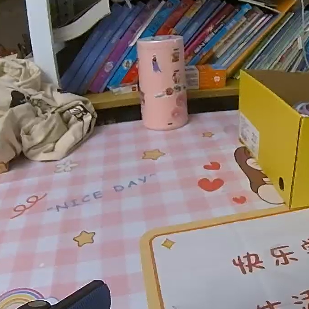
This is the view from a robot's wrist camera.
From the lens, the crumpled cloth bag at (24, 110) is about 55.7 centimetres away.
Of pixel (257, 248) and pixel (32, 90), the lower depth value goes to pixel (257, 248).
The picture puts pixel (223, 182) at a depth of 44.6 centimetres.
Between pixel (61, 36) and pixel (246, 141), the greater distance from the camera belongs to pixel (61, 36).
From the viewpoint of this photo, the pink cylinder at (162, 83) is 58.1 centimetres away.
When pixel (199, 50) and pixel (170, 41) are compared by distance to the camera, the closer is pixel (170, 41).
